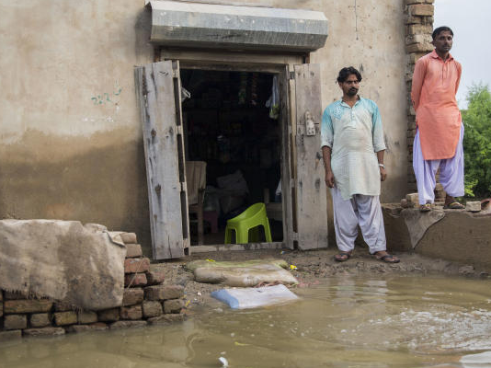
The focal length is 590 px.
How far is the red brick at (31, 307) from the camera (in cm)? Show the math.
Endpoints: (3, 306), (52, 306)
Physical span ≈ 30.5 cm
Span in pixels = 52 - 3 = 49 px
Distance from the camera = focal length · physical span / span in pixels = 590 · 30.5 / 49 = 367.2 cm
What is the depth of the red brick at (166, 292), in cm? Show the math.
Endpoints: (144, 293), (183, 291)
Physical span ≈ 26.4 cm
Span in pixels = √((183 - 144)² + (293 - 291)²) = 39 px
Distance from the camera = focal length · physical span / span in pixels = 590 · 26.4 / 39 = 399.4 cm
